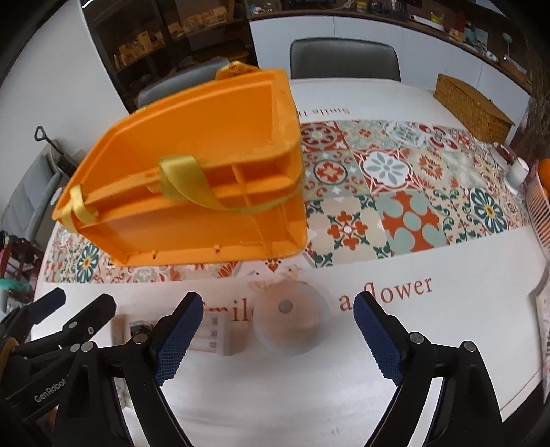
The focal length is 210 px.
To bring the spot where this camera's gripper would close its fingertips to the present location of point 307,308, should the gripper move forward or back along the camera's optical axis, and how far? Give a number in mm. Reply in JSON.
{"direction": "forward", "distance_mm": 47}

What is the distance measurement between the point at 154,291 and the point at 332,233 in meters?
0.239

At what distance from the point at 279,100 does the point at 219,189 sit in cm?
9.1

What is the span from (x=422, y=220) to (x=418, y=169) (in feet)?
0.344

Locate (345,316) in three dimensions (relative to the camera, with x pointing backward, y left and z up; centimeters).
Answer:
(-19.7, -6.8, -8.1)

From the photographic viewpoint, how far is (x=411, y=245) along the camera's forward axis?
22.1 cm

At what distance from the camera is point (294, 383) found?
0.558ft

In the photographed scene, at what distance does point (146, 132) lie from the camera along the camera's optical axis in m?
0.250

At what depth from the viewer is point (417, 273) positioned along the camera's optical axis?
8.04 inches

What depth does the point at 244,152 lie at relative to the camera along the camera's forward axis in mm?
115

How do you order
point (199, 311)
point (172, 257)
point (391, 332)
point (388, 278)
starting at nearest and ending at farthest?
1. point (391, 332)
2. point (199, 311)
3. point (388, 278)
4. point (172, 257)

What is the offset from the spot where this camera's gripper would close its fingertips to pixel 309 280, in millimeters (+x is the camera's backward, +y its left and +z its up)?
(-92, -32, -10)

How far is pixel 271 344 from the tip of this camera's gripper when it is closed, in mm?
73

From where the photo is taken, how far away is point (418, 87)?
18.49 inches

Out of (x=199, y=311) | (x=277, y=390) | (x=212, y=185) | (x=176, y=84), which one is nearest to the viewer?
(x=199, y=311)

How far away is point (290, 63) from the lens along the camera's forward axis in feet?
1.652

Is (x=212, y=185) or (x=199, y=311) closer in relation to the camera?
(x=199, y=311)

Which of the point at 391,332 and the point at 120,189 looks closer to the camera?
the point at 391,332

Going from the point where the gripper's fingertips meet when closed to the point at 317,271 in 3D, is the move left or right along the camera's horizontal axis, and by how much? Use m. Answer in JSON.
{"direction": "right", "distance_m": 0.041}

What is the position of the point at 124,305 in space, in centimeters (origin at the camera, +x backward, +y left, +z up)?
(-23.3, 21.9, -9.7)

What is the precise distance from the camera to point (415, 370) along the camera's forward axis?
52 millimetres

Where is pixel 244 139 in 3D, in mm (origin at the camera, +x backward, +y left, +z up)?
(-286, 49, 144)

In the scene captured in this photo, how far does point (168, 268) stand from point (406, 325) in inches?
11.59

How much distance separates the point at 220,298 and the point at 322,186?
0.645ft

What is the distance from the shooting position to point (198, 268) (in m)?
0.247

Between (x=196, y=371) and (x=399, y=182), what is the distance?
36.1cm

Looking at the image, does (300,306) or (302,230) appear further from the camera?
(302,230)
